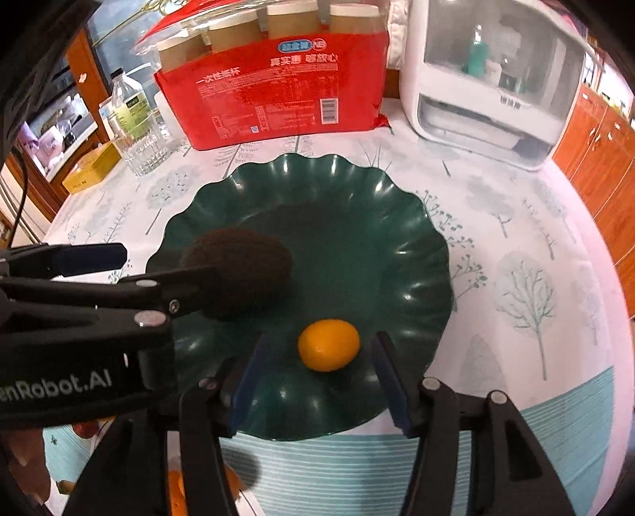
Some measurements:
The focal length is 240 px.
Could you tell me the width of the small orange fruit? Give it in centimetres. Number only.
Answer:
3.7
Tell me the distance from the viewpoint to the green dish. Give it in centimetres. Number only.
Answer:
19.1
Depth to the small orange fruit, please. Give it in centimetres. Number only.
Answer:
13.3
